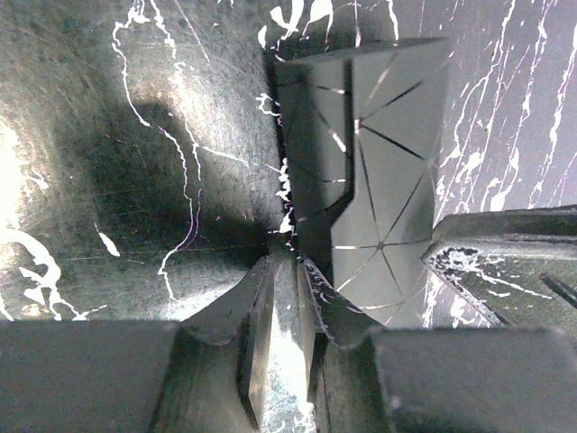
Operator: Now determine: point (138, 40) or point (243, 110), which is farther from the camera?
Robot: point (243, 110)
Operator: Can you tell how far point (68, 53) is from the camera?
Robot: 92 millimetres
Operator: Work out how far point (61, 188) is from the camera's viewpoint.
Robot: 104 millimetres
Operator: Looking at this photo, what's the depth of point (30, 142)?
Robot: 96 millimetres
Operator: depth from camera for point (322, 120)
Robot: 106 millimetres
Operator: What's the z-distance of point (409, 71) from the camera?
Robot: 104 millimetres
